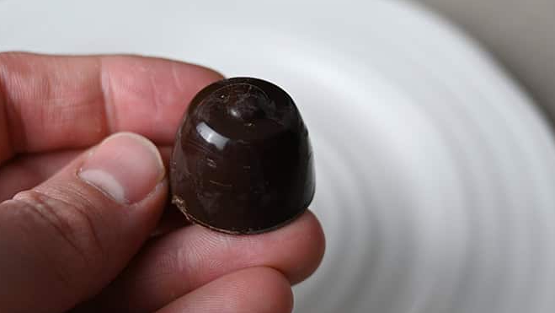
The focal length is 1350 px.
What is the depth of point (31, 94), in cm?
27.7
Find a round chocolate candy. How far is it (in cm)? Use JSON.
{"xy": [242, 159], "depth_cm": 24.2}
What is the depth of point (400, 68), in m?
0.318
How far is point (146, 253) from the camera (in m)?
0.264
